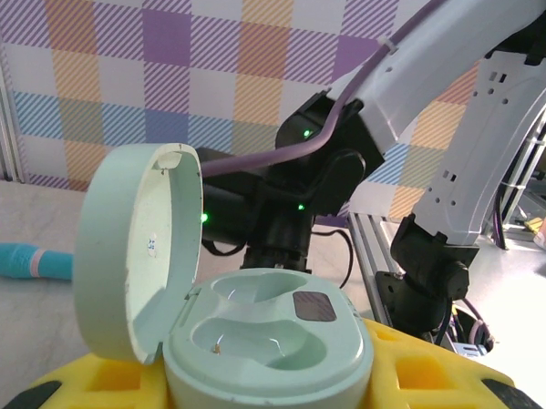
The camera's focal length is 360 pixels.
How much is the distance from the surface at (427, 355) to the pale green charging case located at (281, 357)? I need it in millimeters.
32 millimeters

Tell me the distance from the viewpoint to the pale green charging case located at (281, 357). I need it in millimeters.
74 millimeters

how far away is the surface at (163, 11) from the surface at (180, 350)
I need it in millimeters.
690 millimeters

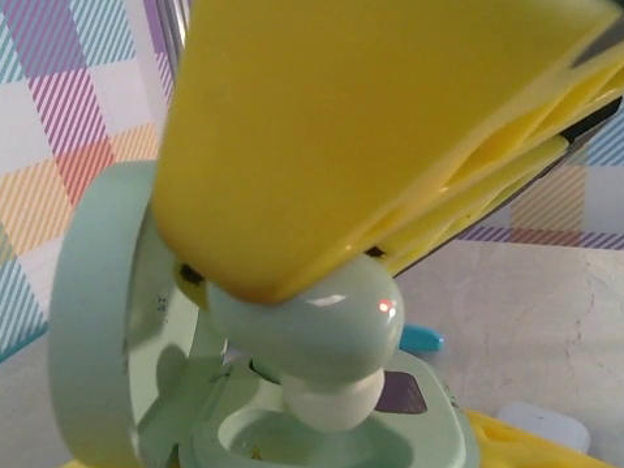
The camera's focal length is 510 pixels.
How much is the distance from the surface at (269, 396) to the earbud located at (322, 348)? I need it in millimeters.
28 millimeters

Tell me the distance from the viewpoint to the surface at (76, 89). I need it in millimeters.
635 millimeters

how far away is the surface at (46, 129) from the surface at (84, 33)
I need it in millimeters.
136 millimeters

